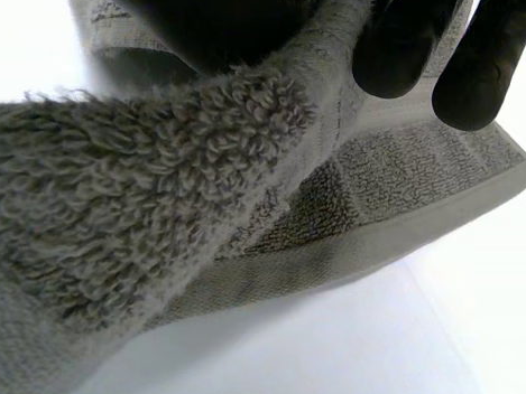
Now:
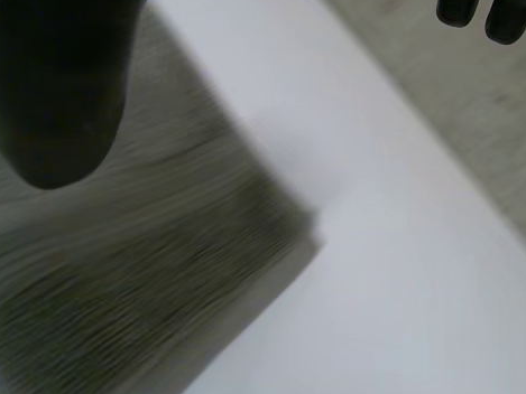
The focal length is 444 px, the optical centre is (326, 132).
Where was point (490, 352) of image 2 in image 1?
out of view
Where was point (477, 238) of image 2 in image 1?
out of view
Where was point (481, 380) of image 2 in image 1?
out of view
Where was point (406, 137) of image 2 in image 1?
out of view
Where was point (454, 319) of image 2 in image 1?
out of view
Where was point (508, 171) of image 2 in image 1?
out of view
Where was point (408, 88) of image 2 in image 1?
out of view
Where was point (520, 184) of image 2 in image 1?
out of view
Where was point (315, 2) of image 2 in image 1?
out of view
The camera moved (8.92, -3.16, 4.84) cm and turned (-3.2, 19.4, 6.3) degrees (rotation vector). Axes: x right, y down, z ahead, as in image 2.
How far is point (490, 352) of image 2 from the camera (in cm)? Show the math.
Same point in image 1: out of view, so can't triangulate
Estimated depth ≈ 42.5 cm
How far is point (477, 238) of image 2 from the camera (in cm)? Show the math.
Same point in image 1: out of view, so can't triangulate
Estimated depth ≈ 54.4 cm
